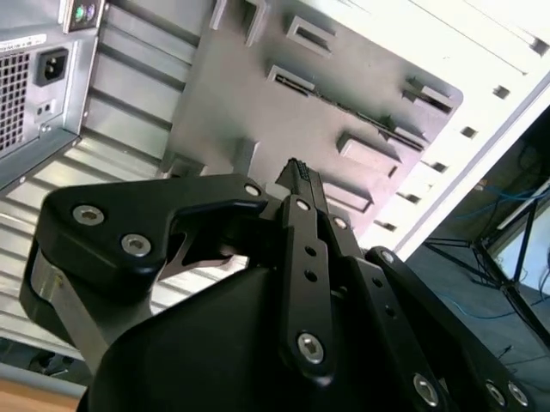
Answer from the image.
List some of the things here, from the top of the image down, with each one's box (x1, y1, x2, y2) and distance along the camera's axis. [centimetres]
- metal mounting plate: [165, 0, 462, 235], 25.7 cm
- metal power supply unit: [0, 0, 104, 193], 23.4 cm
- blue cable: [452, 186, 550, 220], 121.6 cm
- black metal stand: [424, 200, 550, 351], 115.1 cm

